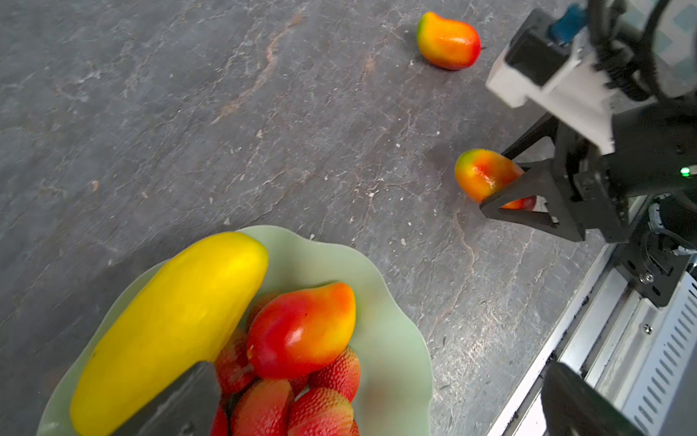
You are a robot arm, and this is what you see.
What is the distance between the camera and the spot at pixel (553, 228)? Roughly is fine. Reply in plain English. The z-distance from the camera to the spot at pixel (553, 228) is 25 centimeters.
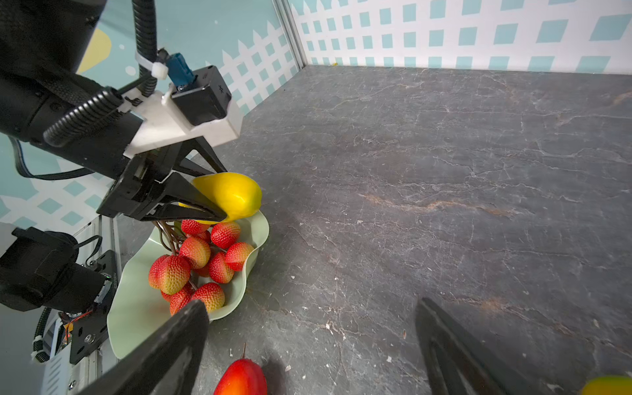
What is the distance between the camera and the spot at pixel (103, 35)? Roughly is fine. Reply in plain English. The z-distance from the camera to the spot at pixel (103, 35) is 50 centimeters.
